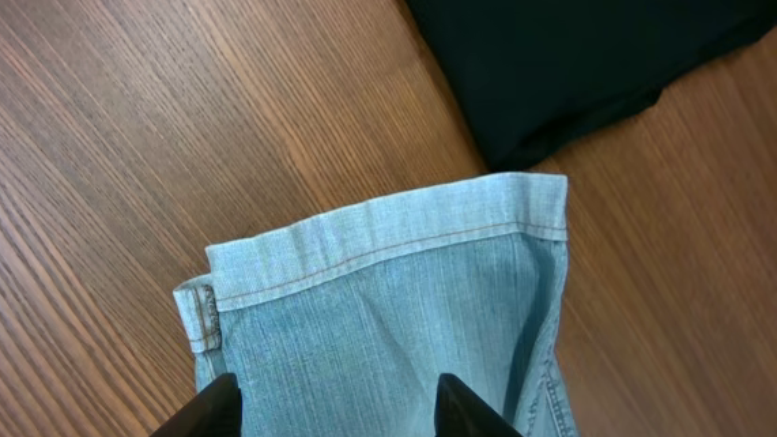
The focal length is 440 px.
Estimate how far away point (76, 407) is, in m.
0.23
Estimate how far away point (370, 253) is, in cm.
25.0
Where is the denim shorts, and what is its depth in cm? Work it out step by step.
Location: (398, 292)
Endpoints: (196, 357), (557, 327)
Span in the image = √((557 - 196)² + (357 - 327)²) = 362 px
True span ≈ 21.2 cm
Distance from the camera = focal length · true span / span in the image = 440 · 21.2 / 362 = 25.8 cm
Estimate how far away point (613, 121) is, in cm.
25.4
